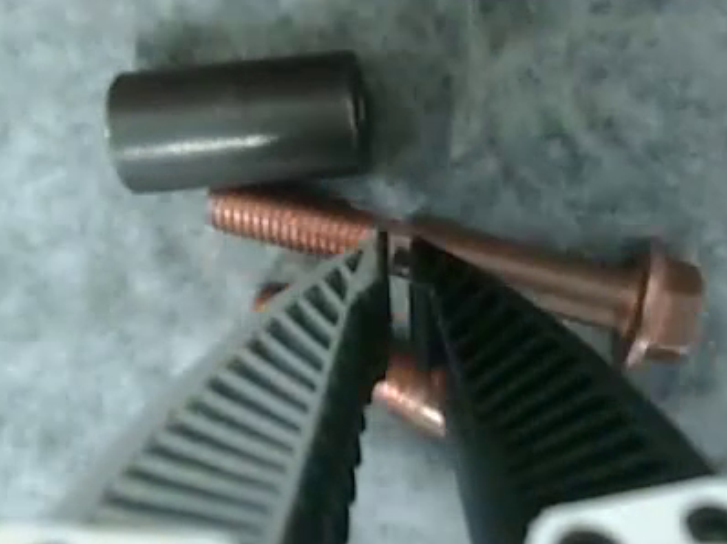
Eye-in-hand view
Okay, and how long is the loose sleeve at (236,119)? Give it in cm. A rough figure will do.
I'd guess 4 cm.
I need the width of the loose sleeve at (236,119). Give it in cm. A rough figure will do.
Probably around 2 cm.
